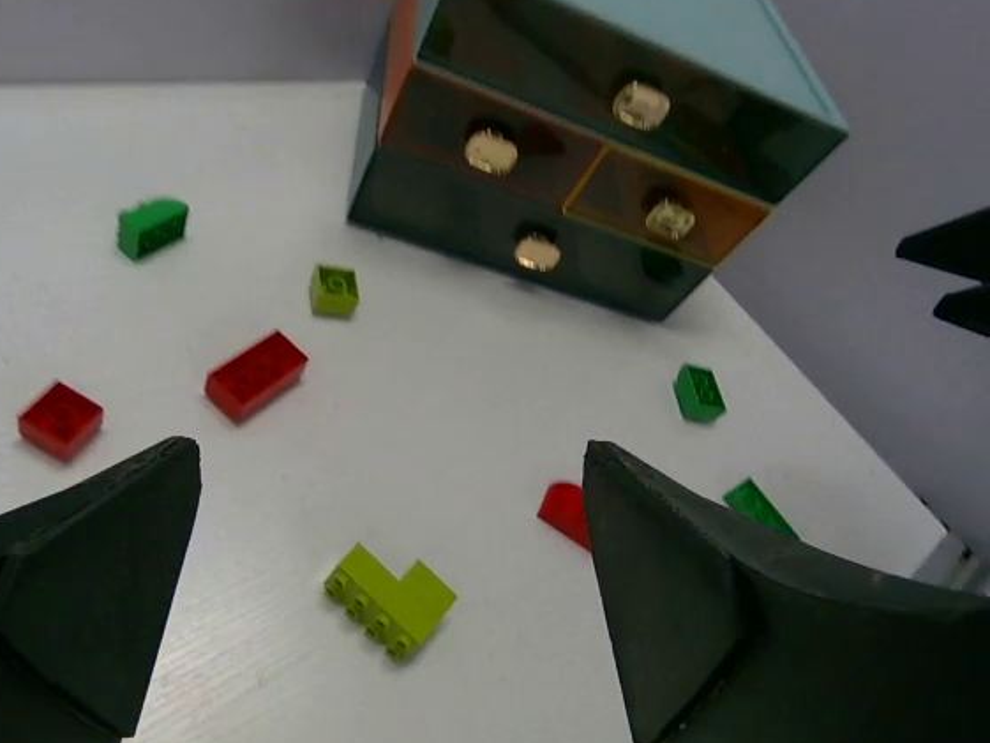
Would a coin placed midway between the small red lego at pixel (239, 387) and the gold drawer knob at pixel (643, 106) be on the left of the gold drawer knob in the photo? yes
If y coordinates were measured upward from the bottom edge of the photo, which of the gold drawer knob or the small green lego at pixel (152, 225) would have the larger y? the gold drawer knob
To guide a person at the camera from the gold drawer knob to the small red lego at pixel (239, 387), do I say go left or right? left
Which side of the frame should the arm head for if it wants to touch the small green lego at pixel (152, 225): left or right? left
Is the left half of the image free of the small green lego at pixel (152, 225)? no
